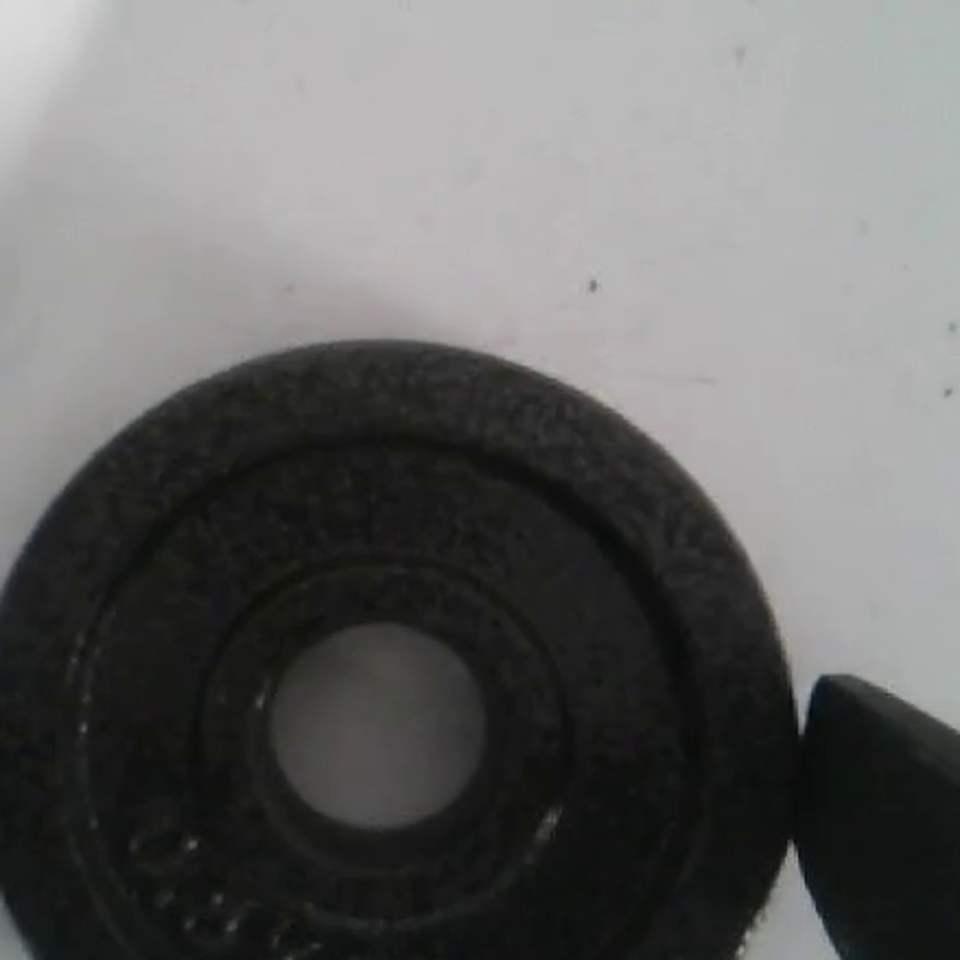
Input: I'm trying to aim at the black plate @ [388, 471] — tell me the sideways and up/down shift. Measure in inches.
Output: Shift 0.2in right and 1.2in up.
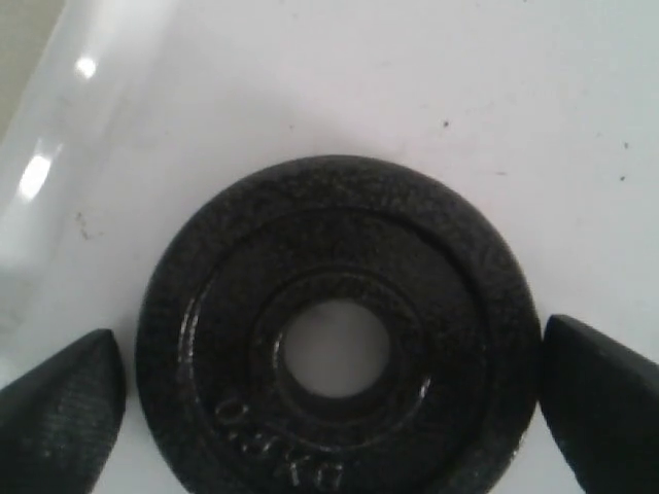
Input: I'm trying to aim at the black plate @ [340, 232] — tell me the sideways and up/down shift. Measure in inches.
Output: Shift 0.1in right and 1.2in up.
